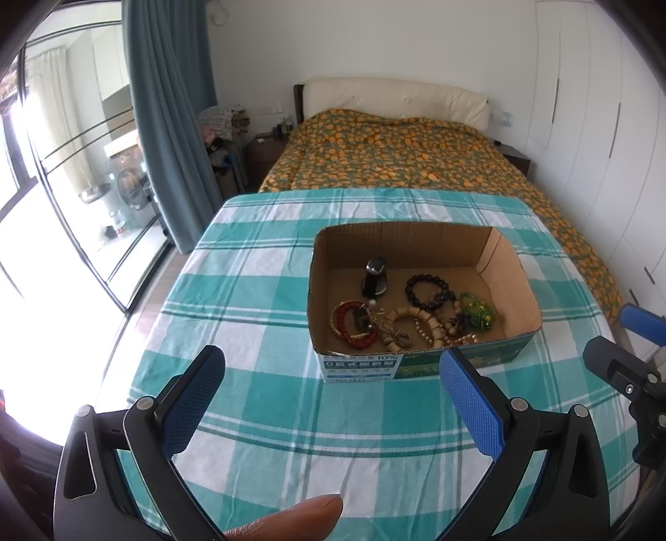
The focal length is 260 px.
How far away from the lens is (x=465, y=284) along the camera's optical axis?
0.392 meters

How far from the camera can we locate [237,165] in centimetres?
202.7

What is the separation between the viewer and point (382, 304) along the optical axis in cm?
37.8

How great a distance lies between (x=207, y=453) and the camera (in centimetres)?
23.4

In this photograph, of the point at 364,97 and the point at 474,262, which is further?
the point at 364,97

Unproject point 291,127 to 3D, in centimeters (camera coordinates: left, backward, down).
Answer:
(36.7, -211.1, -139.7)

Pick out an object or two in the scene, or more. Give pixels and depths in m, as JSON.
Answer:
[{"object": "teal-and-white checked cloth", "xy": [291, 416], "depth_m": 0.273}, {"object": "open cardboard box", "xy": [421, 362], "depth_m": 0.259}, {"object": "bed", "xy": [416, 146], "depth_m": 1.658}]

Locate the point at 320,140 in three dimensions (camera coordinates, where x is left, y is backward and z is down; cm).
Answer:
(7.4, -171.6, -100.0)

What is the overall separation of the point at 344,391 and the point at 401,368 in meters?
0.077

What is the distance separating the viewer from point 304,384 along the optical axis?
303 millimetres

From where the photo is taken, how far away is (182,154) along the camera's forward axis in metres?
1.329

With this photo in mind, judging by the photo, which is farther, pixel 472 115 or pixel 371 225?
pixel 472 115

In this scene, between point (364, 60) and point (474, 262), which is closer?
point (474, 262)

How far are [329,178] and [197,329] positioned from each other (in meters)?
1.182

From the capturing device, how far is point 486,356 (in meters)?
0.261

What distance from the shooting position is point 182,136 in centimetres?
129.6

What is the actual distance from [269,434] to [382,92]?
2.273 meters

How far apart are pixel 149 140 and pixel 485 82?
2.764 metres
